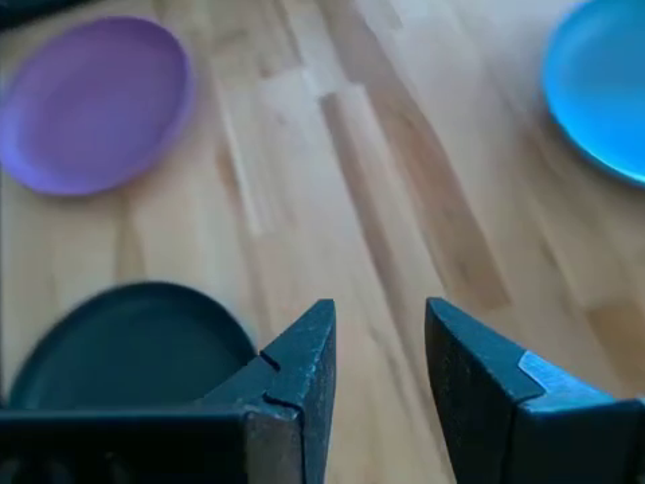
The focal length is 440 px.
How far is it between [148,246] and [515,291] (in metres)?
0.30

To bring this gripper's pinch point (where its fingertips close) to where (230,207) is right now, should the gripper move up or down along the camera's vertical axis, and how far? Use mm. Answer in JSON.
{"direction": "up", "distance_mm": 48}

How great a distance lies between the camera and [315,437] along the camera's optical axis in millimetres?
68

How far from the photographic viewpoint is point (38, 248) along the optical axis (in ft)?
1.30

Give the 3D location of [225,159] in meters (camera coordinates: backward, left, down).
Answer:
(-0.396, 0.087, -0.074)

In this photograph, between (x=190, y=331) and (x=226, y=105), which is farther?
(x=226, y=105)

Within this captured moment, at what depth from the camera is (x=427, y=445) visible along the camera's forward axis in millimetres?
293

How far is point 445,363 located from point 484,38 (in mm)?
395

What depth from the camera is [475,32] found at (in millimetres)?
399

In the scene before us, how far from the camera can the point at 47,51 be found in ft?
1.49

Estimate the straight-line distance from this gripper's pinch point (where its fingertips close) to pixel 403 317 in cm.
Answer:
22.4

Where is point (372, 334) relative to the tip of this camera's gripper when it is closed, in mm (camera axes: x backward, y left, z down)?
(-216, -22, 50)

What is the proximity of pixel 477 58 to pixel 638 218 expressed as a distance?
0.631 feet

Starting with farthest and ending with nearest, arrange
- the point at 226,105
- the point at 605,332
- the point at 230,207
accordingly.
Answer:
the point at 226,105
the point at 230,207
the point at 605,332

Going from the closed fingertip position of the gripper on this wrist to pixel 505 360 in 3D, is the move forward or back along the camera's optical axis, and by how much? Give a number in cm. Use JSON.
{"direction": "back", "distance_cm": 3.9}

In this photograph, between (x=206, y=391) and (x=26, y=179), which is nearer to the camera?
(x=206, y=391)

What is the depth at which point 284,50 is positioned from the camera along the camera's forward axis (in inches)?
16.83

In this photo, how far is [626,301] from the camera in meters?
0.30

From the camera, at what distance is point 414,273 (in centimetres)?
33.4

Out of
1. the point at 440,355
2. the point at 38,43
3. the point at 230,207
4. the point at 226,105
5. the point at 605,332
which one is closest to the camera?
the point at 440,355

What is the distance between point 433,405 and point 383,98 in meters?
0.26

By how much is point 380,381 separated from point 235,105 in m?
0.28

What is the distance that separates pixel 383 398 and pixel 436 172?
184 mm

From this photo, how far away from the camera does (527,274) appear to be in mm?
319

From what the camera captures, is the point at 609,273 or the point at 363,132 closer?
the point at 609,273

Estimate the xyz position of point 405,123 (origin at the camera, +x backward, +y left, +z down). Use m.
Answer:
(-0.379, -0.073, -0.104)

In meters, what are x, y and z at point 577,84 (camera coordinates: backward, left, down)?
(-0.354, -0.214, -0.133)
